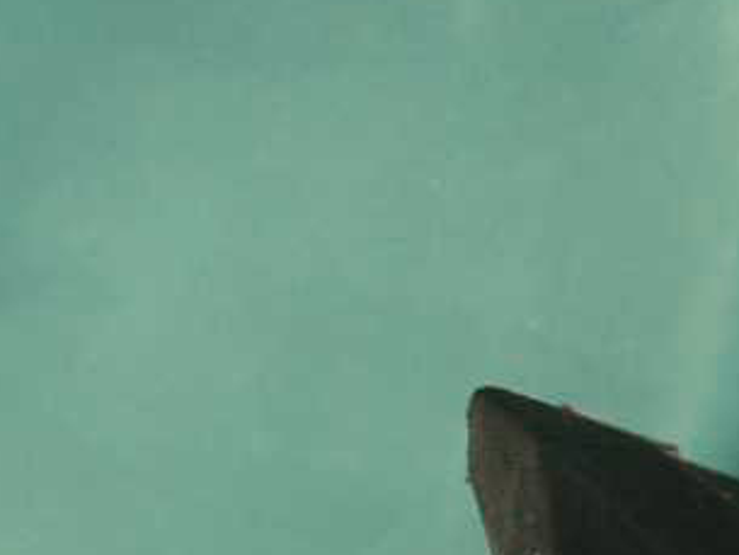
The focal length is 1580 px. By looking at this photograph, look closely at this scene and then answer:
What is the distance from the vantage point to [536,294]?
1.262 feet

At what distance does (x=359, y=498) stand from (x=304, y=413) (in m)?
0.027

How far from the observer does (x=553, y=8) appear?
365 millimetres

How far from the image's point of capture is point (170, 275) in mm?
385

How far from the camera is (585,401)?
1.287 feet

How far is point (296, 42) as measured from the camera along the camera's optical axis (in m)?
0.368

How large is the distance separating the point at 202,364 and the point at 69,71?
7.9 centimetres

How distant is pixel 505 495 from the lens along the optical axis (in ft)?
0.505

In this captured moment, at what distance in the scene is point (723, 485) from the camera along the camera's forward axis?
4.80 inches

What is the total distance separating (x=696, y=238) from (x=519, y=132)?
0.160 ft

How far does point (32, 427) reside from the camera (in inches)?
15.66

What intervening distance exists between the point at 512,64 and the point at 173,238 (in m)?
0.090

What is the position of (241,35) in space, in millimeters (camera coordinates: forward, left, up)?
(368, 30, 56)

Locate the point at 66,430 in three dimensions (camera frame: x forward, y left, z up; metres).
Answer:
(0.398, 0.077, -0.039)

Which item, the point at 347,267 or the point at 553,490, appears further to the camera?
the point at 347,267

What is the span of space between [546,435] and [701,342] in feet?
0.846

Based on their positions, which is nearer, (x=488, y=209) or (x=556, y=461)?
(x=556, y=461)

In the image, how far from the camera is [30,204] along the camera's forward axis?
14.99 inches

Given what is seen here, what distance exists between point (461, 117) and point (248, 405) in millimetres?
89

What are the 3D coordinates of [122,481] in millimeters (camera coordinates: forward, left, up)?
(402, 64, -53)
